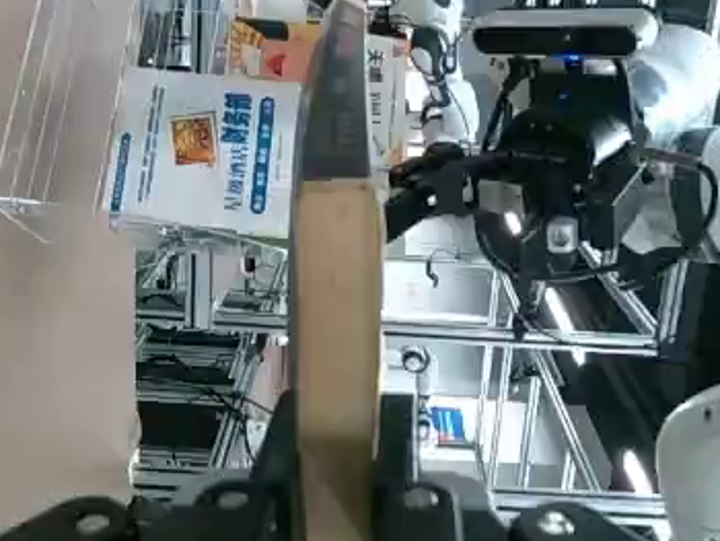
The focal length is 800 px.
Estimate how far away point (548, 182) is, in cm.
46.3
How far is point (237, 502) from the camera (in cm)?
10.9
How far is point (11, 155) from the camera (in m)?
0.79
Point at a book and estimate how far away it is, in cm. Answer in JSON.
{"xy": [336, 289], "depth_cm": 11.7}
